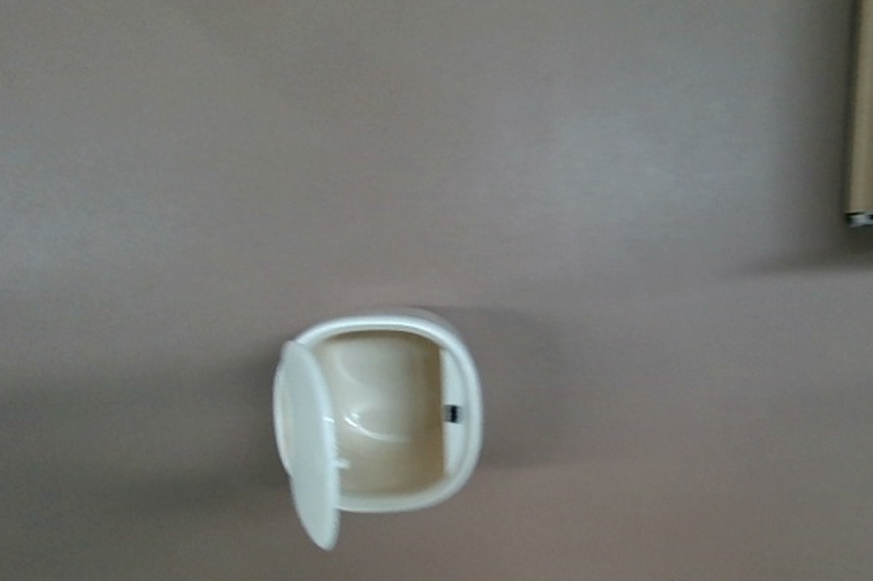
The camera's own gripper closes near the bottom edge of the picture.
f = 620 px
Input: Compute the distance along the gripper's forward axis from the finger tips to the open can at column 473, row 413. No need to be exact. Spell it out.
Output: Twenty-five centimetres.
